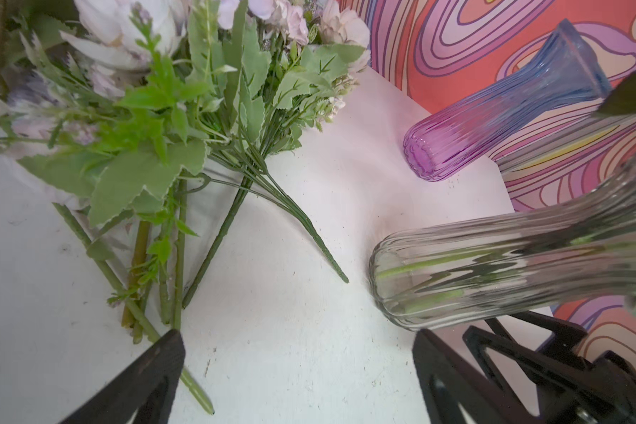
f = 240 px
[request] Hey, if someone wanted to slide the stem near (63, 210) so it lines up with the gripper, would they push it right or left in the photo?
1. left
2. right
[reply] 2.
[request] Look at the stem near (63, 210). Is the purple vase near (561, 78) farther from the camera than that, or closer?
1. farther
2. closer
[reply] 1.
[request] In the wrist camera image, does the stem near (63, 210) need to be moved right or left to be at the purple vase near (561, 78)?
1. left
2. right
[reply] 2.
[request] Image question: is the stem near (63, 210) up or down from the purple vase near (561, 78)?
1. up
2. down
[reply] 2.
